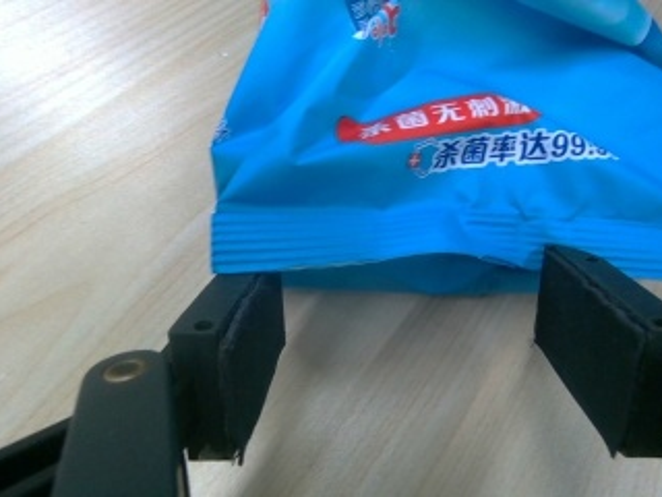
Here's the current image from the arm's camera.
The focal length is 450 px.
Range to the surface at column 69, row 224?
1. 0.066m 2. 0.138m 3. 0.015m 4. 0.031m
2
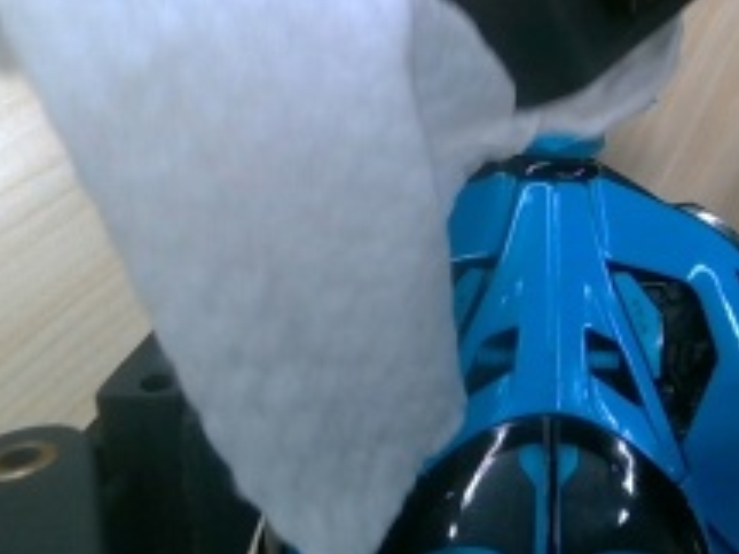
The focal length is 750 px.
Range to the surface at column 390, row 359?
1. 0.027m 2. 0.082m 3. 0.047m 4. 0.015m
2
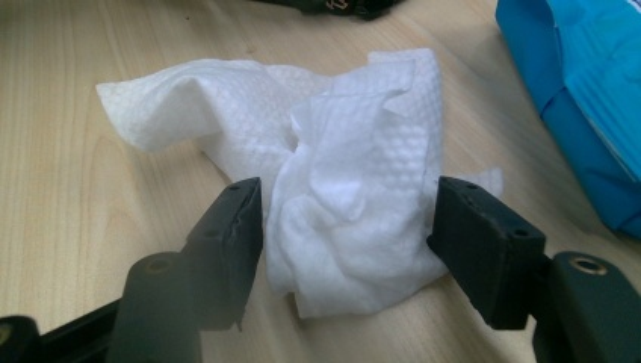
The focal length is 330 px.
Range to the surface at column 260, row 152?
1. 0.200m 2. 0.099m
2
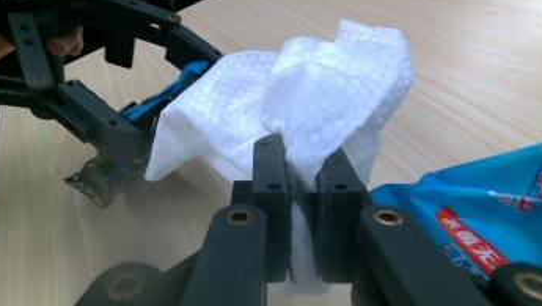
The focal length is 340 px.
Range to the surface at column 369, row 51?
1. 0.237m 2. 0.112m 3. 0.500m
2
